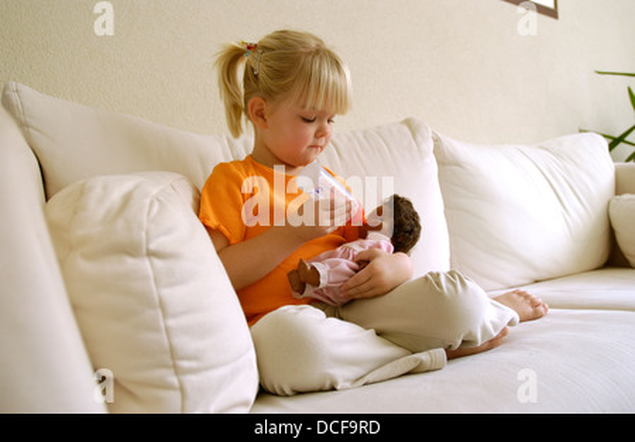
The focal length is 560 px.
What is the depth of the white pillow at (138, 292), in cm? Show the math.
Endpoints: (114, 174), (198, 413)
Actual span ~ 28.5 cm
Span in the image = sqrt((198 - 114)**2 + (413 - 174)**2) = 253 px
Depth = focal length * actual span / span in the image = 560 * 28.5 / 253 = 63.1 cm
